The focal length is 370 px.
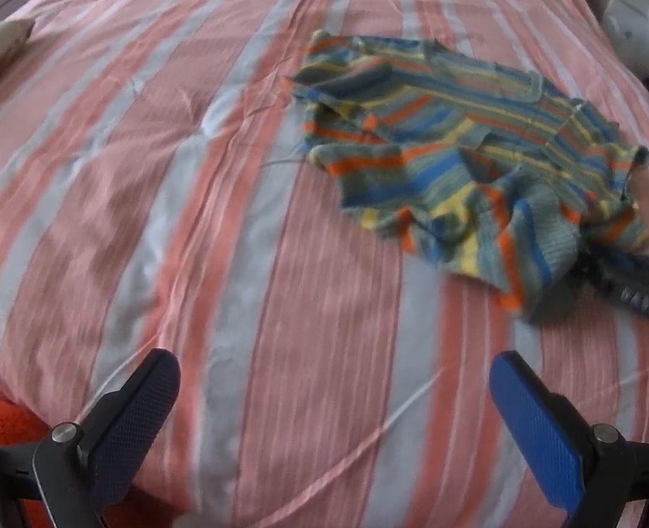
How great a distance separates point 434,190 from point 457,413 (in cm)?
15.1

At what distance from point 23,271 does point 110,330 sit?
9.3cm

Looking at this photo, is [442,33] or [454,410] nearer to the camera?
[454,410]

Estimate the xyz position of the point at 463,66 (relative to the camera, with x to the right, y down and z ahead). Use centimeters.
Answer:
(17.6, -24.7, 40.0)

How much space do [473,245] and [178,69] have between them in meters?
0.336

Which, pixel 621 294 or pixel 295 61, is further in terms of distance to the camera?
pixel 295 61

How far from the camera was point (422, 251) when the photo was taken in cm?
24.5

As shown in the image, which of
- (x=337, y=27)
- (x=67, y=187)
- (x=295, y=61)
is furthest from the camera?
(x=337, y=27)

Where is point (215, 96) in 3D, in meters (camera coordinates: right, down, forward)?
(-0.104, -0.156, 0.315)

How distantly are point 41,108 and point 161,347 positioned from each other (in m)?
0.316

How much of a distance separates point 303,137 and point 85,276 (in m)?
0.198

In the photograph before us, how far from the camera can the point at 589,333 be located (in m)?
0.231

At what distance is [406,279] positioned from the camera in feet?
0.792

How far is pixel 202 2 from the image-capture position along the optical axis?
434 millimetres

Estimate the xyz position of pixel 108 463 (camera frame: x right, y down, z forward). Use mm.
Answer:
(-48, 45, 64)

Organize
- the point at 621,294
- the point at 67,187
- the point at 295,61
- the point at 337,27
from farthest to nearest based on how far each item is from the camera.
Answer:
1. the point at 337,27
2. the point at 295,61
3. the point at 67,187
4. the point at 621,294

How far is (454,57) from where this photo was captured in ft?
1.345

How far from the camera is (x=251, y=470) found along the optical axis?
0.603ft

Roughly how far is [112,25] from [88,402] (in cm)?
50.1

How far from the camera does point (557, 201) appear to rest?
0.738 feet

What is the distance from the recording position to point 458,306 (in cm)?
23.5

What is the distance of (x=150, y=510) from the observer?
181 mm

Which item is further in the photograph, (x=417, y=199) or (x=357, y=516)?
(x=417, y=199)
